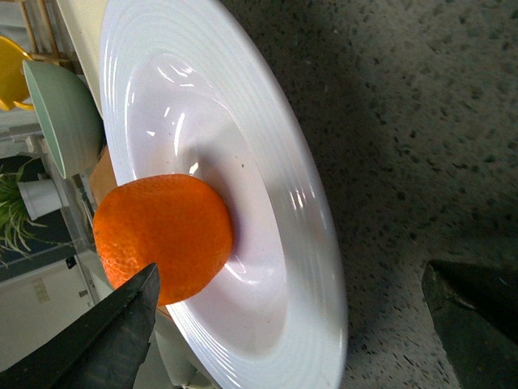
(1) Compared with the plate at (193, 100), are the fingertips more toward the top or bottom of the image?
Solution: The fingertips are closer to the bottom edge than the plate at (193, 100).
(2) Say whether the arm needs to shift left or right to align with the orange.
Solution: That's left.
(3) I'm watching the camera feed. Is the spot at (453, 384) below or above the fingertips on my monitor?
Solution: The spot at (453, 384) appears below the fingertips in the frame.
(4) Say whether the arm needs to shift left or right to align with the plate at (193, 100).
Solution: That's left.
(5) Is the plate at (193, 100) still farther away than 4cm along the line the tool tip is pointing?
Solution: Yes.
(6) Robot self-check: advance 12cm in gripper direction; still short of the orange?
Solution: No.
